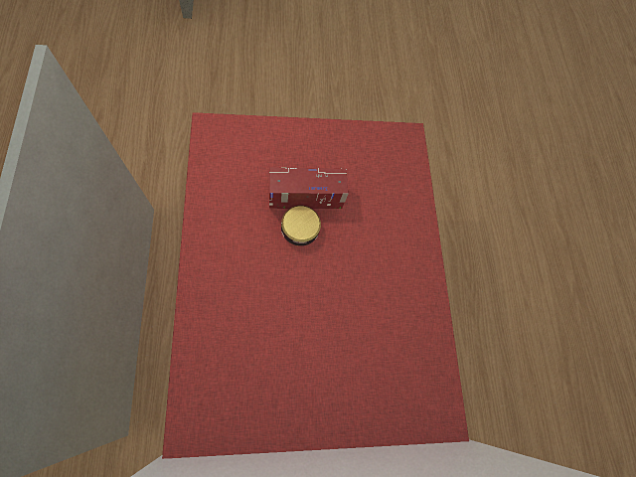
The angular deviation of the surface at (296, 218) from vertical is 90°.
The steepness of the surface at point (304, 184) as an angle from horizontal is 0°.
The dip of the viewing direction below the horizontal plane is 69°.
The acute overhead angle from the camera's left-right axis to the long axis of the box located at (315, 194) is 3°.
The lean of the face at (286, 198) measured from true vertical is 1°.
